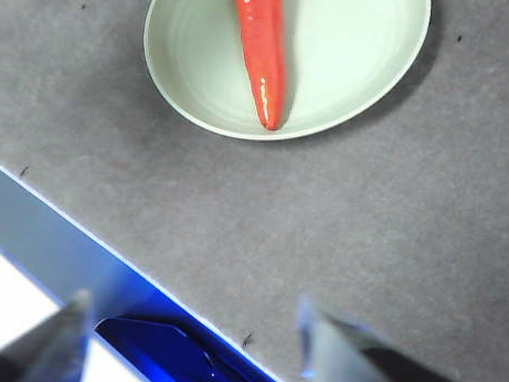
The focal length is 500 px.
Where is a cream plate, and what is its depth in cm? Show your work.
Position in the image: (357, 3)
Opposite edges: (145, 44), (421, 44)
Apparent size = 421 - 145 = 276 px
Actual size ≈ 18.9 cm
Distance = focal length · actual size / apparent size = 500 · 18.9 / 276 = 34.2 cm
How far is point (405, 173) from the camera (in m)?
0.315
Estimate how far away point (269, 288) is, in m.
0.314
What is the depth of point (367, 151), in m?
0.327
